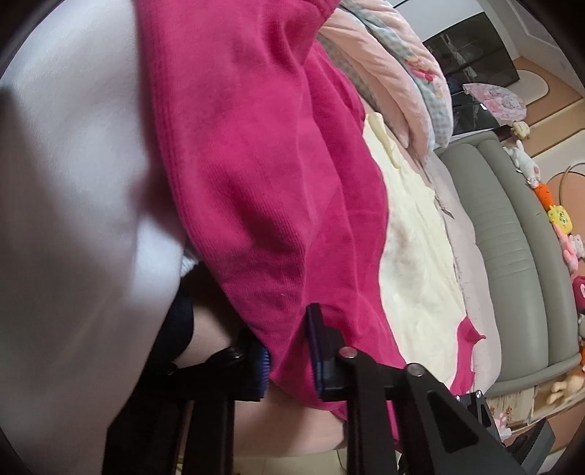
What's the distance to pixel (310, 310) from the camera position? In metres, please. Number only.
0.099

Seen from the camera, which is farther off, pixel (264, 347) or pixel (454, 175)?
pixel (454, 175)

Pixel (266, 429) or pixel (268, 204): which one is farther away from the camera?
pixel (266, 429)

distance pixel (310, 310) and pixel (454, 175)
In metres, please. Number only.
1.617

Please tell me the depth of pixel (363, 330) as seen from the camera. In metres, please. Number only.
0.117

